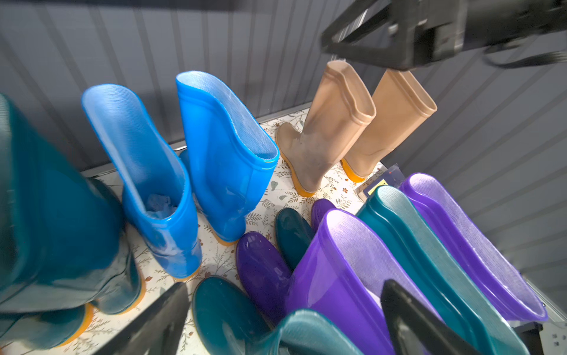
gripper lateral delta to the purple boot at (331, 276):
right by 4.2 cm
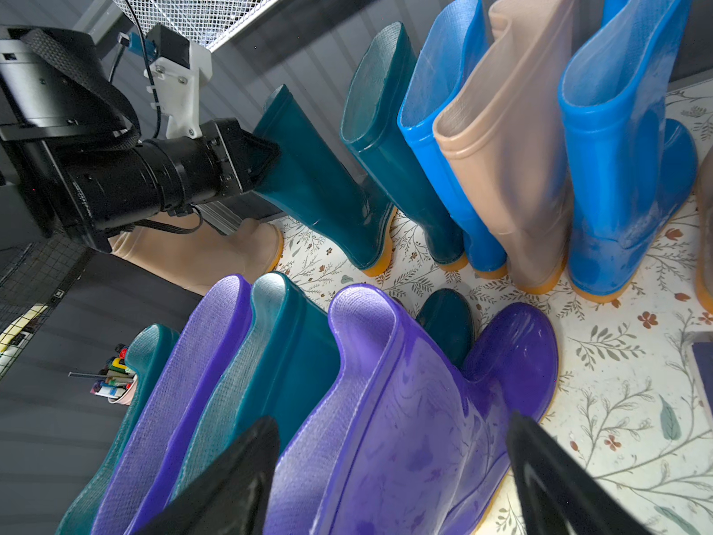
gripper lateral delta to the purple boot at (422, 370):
right by 1.2 cm
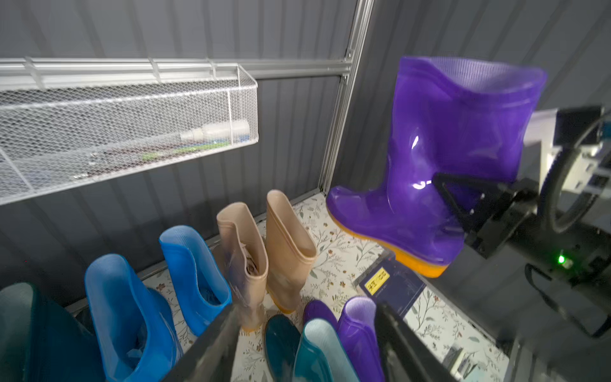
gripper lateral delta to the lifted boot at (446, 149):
right by 17.0 cm
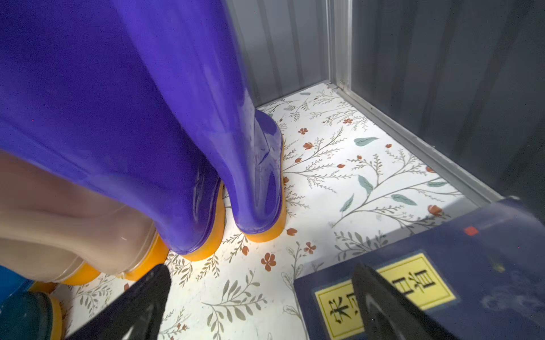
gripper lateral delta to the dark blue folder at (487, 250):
right by 16.7 cm
